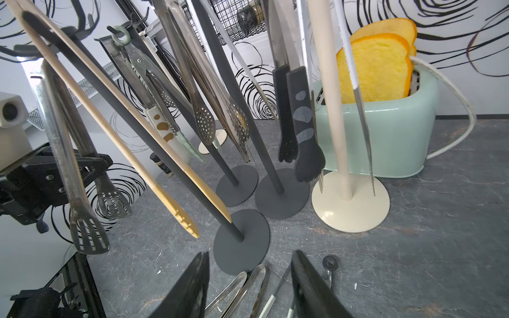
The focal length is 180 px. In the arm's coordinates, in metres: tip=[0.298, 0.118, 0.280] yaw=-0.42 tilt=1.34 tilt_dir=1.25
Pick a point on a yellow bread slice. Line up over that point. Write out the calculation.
Yellow bread slice: at (380, 51)
Going straight down, the gripper lands: below the image
Error right in the image ≈ 0.192 m
Error up in the image ≈ 0.255 m
Image right, in the arm's axes = (cos(yaw), sin(yaw)) = (cos(-0.42), sin(-0.42)) = (0.913, -0.408)
Image up, in the arm's axes = (-sin(yaw), cos(yaw)) = (0.408, 0.913)
Move = error right · image right + error up · image up = 0.192 · (0.913, -0.408) + 0.255 · (0.408, 0.913) = (0.279, 0.154) m
Target = tip + move = (0.298, 0.118) + (0.279, 0.154) = (0.577, 0.272) m
Length of the move = √(0.279² + 0.154²) = 0.319 m
Lined up before the move (within 0.02 m)? 0.319 ≥ 0.02, so no
